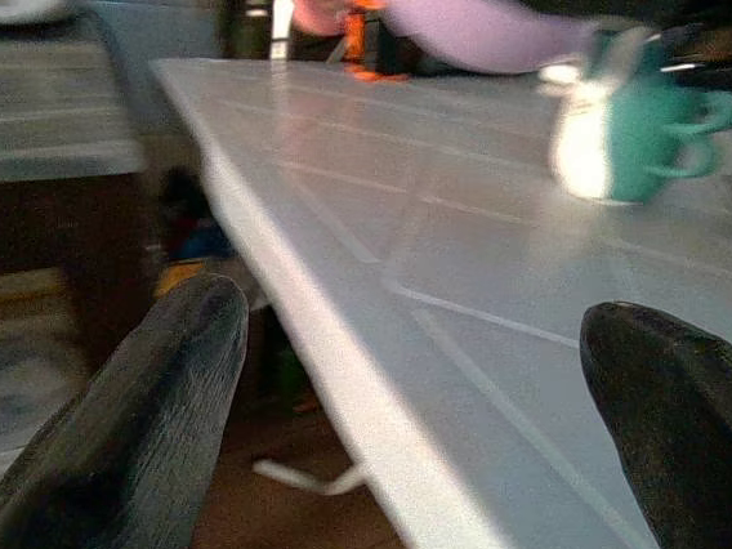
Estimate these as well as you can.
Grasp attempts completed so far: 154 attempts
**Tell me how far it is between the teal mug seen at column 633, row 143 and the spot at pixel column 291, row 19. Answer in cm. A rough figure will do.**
About 48 cm.

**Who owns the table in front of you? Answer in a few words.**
Can't tell from the photo.

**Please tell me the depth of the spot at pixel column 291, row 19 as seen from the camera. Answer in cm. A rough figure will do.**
About 64 cm.

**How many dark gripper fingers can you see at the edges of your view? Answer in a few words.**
Two fingers.

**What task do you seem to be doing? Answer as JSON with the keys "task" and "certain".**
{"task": "moving an open gripper over or beside a table, perhaps to pick something up", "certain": false}

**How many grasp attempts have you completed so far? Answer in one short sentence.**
I have completed 154 grasp attempts so far.

